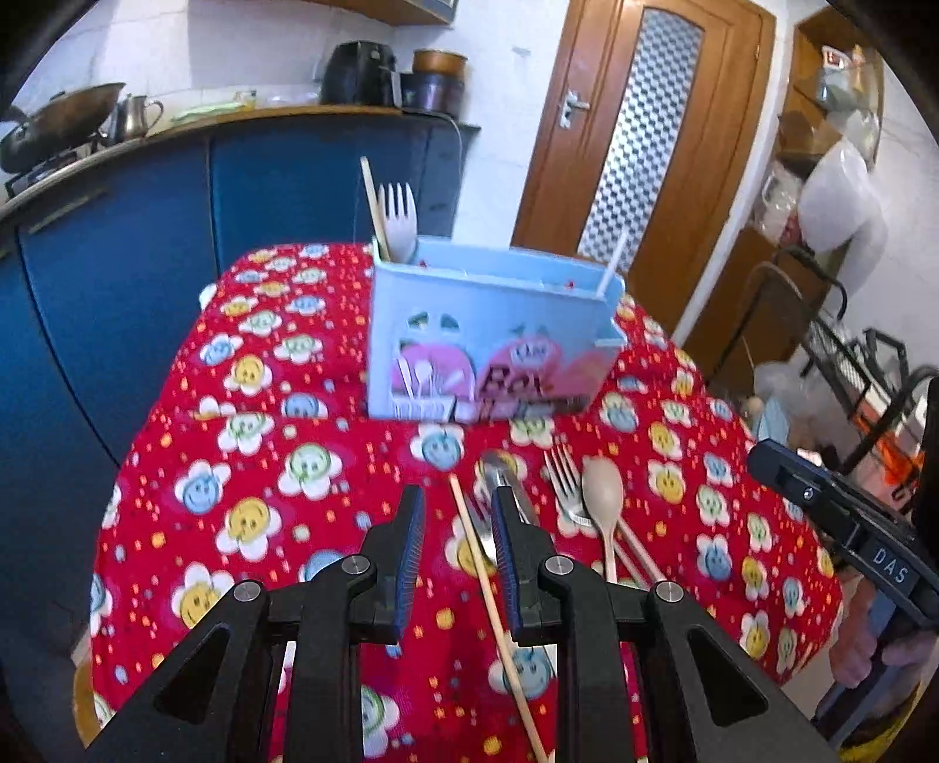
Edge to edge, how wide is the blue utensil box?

127 mm

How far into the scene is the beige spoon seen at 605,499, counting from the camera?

218 mm

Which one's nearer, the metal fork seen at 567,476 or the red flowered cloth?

The red flowered cloth

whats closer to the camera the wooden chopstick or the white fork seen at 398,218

The wooden chopstick

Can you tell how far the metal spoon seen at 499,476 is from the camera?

229 mm

